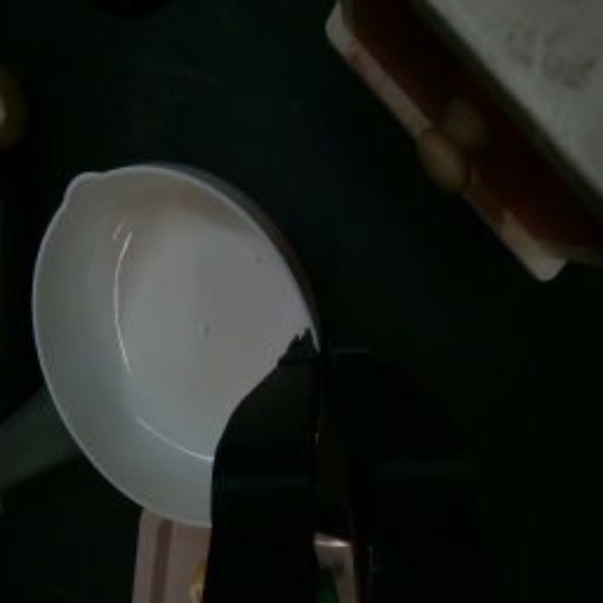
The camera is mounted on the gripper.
Operator: does point [521, 283] exceed 17 inches in distance from the camera
(yes/no)
Robot: No
Operator: Has point [519, 286] got more than 17 inches of space between it and the camera? (yes/no)
Robot: No
Operator: Find the depth of point [441, 203]. (Unit: inches) No need to be exact. Just the number.
Robot: 8
Operator: How far off is point [519, 349] from whoever took this picture? (Unit: inches) No need to be exact. Just the number.
Robot: 8
Operator: How far is it from point [519, 349] over to point [519, 286]? (Unit: inches) No need to be exact. Just the number.
Robot: 1
Operator: Can you tell how far point [342, 319] is from the camera? (Unit: inches) No need to be exact. Just the number.
Robot: 9
Operator: Between point [389, 128] and point [521, 283], what's the distance? (Unit: inches) No need to be exact. Just the number.
Robot: 4
